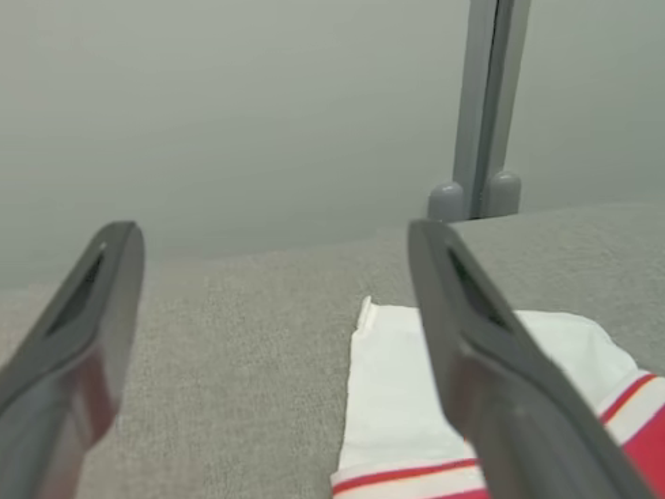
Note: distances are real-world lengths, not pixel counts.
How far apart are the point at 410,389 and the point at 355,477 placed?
6.3 centimetres

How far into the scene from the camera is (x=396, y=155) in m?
0.70

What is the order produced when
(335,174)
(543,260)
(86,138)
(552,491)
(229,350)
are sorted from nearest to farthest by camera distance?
(552,491)
(229,350)
(543,260)
(86,138)
(335,174)

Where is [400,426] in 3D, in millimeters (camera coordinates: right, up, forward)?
(28, -74, 290)

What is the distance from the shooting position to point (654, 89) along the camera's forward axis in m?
0.75

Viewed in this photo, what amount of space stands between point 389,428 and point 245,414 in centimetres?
6.4

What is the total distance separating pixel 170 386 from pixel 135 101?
0.35m

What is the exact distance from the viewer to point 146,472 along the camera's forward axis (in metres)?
0.27

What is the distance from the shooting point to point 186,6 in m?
0.56

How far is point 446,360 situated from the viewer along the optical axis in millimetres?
86

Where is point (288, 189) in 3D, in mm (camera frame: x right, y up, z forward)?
(-45, 61, 687)

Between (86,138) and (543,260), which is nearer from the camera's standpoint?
(543,260)

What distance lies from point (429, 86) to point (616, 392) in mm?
435

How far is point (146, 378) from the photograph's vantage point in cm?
32.3

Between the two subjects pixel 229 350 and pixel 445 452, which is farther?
pixel 229 350

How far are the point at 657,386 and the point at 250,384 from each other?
0.17 meters

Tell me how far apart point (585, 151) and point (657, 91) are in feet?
0.33

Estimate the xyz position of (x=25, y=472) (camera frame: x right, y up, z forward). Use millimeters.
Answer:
(-31, -23, 67)

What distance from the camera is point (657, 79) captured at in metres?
0.74

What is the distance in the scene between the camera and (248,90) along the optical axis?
0.62 metres

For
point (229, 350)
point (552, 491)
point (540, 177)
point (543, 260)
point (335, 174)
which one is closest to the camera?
point (552, 491)

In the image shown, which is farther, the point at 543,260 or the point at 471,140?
the point at 471,140

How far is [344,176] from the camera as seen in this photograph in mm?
696
